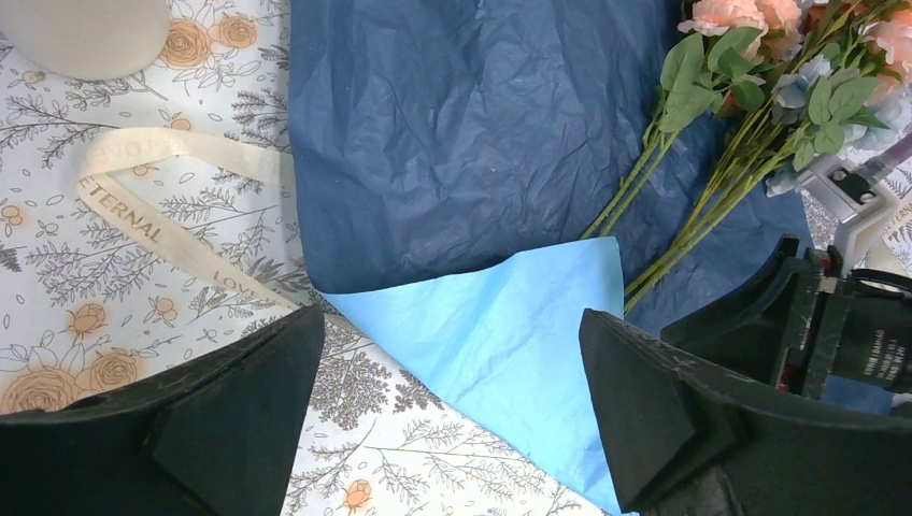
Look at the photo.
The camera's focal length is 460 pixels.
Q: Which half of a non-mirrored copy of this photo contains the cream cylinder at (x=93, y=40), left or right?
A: left
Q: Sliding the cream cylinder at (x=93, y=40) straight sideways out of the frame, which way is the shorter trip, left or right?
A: left
